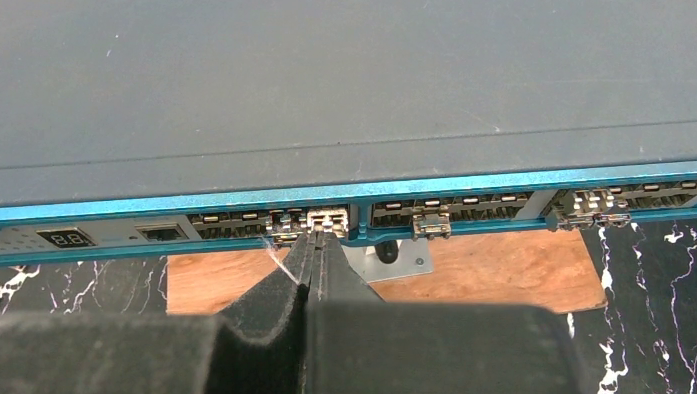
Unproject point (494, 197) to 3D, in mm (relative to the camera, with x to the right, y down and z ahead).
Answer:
(52, 0, 157)

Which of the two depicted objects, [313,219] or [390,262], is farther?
[390,262]

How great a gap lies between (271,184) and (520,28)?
12.4 cm

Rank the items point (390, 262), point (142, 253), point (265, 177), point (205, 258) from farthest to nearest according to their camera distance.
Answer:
point (205, 258) → point (390, 262) → point (142, 253) → point (265, 177)

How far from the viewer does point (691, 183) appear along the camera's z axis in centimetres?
16.4

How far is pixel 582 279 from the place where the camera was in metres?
0.453

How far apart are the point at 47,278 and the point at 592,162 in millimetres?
508

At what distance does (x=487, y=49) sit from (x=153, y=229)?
0.146m

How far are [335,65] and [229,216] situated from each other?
72 millimetres

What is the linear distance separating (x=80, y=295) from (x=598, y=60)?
487 mm

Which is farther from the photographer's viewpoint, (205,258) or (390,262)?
(205,258)

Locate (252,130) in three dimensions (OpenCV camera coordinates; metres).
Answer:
(-0.034, -0.024, 0.155)

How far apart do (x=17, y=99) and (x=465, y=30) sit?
0.180 m

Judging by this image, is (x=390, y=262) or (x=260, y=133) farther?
(x=390, y=262)

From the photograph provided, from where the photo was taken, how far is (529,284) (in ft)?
1.474

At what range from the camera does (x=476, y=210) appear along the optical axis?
0.167 metres

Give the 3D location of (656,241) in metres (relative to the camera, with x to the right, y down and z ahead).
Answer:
(0.342, 0.049, 0.486)

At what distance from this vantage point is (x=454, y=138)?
0.153m

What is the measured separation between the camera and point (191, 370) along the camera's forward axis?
0.106 feet

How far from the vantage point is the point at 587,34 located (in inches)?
7.06

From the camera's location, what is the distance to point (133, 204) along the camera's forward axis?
5.47 inches

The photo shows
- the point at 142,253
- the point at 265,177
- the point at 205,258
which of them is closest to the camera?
the point at 265,177

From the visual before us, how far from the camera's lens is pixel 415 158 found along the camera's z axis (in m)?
0.149
